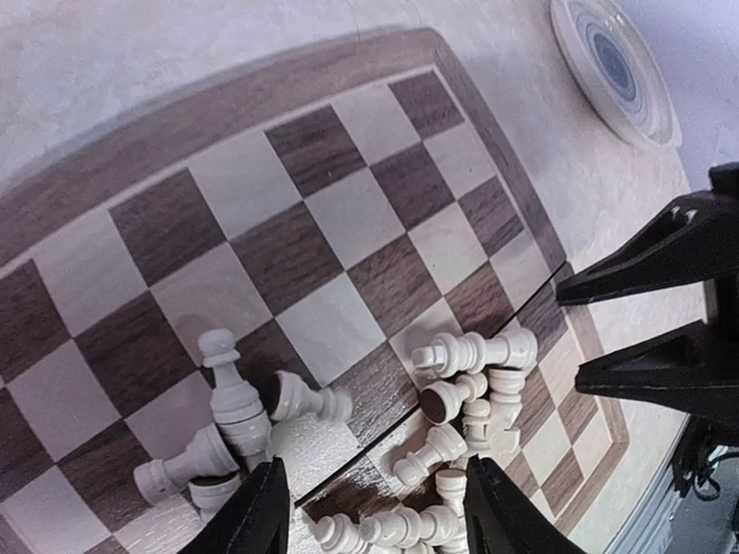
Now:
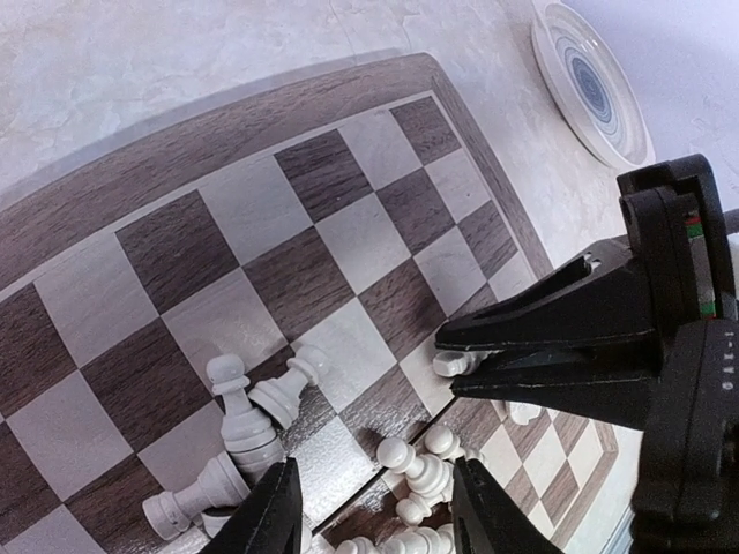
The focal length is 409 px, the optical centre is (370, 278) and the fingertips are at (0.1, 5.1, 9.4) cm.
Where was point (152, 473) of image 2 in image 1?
[138, 438]
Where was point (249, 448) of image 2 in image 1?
[237, 420]
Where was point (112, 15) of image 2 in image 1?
[114, 3]
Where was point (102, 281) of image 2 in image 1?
[95, 256]
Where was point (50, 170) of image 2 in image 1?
[54, 152]
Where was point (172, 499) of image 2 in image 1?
[161, 467]
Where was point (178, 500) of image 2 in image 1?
[167, 468]
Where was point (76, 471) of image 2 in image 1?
[68, 434]
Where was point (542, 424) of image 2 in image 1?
[545, 409]
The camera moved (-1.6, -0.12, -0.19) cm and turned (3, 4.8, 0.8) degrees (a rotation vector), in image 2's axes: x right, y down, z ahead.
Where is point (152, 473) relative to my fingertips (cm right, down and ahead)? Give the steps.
Match in image 1: (138, 438)
Lens distortion: too large to triangulate
Depth ≈ 10.1 cm
Right of the camera ≈ -6.5 cm
Down from the camera ≈ 5.9 cm
Offset = (right, down, depth) - fingertips = (-6.5, 5.9, 10.1) - (0.1, 5.1, 9.4) = (-6.6, 0.8, 0.7) cm
Would closing now pinch that exact spot? no
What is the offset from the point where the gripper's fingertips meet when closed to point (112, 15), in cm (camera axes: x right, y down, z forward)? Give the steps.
Match in image 1: (114, 3)
Lens distortion: too large to triangulate
Depth ≈ 13.4 cm
Right of the camera ≈ -11.9 cm
Down from the camera ≈ -12.1 cm
Offset = (right, down, depth) - fingertips = (-11.9, -12.1, 13.4) - (0.1, 5.1, 9.4) = (-12.0, -17.2, 4.0) cm
Would closing now pinch that exact spot? no
